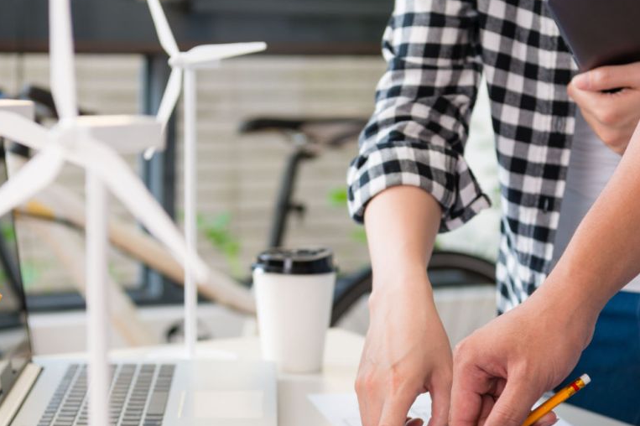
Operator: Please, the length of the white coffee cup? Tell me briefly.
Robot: It comes to about 0.12 m.
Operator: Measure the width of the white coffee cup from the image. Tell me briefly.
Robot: Maybe 0.07 m.
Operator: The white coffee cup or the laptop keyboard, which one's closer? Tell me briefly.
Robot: The laptop keyboard is nearer.
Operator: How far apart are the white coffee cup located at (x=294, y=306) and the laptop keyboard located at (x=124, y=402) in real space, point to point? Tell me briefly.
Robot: 0.27 m or so.
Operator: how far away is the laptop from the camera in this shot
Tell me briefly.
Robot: I'd estimate 1.44 m.
